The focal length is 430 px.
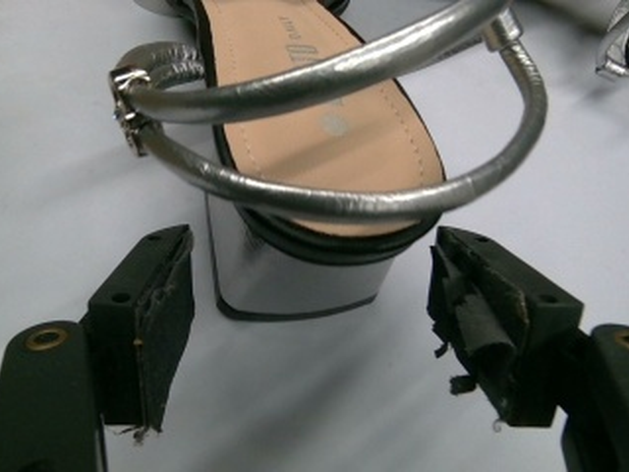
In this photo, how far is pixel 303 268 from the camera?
3.95 inches

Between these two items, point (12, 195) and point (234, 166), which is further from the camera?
point (12, 195)

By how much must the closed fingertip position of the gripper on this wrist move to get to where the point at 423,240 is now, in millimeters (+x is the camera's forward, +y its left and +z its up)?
(40, -39, 6)

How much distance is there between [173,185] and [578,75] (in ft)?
0.72

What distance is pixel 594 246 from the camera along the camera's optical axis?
0.17 meters

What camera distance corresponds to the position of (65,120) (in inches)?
5.86

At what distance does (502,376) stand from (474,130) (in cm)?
14.3

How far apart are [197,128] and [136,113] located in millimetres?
102

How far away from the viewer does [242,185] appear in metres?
0.07

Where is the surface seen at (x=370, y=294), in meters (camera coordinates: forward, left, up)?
(0.133, -0.017, -0.018)

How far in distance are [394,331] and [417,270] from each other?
0.081 ft

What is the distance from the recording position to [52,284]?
117mm

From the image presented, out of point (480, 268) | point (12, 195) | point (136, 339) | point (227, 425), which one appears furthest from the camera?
point (12, 195)

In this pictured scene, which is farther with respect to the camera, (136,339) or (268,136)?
(268,136)

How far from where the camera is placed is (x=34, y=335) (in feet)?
0.20

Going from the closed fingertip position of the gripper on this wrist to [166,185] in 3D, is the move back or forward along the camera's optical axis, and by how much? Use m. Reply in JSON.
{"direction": "forward", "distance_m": 0.029}

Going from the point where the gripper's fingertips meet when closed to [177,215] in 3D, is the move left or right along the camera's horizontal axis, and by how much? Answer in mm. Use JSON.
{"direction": "left", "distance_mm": 45}

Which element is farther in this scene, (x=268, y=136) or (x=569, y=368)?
(x=268, y=136)

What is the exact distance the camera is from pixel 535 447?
124 millimetres

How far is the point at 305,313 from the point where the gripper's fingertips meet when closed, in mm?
22

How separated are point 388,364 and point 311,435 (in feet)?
0.10

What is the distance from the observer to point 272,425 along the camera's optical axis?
111 mm

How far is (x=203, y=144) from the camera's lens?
157 mm

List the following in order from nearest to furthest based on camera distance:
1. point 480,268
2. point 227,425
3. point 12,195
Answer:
point 480,268, point 227,425, point 12,195

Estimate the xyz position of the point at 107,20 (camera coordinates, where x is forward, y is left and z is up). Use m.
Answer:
(0.183, 0.093, 0.097)

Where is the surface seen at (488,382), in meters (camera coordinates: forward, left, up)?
(0.078, -0.031, -0.026)

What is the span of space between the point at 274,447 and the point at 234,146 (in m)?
0.08
